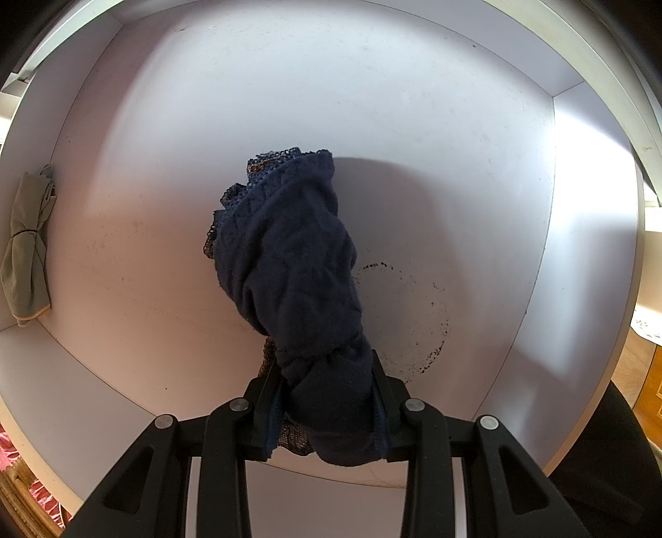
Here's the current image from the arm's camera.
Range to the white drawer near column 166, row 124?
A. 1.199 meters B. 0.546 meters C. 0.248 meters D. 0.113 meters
D
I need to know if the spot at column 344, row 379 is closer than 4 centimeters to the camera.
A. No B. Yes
A
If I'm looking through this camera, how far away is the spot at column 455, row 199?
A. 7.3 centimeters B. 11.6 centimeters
B
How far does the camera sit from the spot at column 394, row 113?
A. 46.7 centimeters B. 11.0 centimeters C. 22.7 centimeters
B
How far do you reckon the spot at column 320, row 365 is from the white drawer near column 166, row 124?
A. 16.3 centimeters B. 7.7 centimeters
A
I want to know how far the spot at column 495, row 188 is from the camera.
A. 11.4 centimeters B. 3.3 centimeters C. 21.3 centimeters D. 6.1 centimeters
A
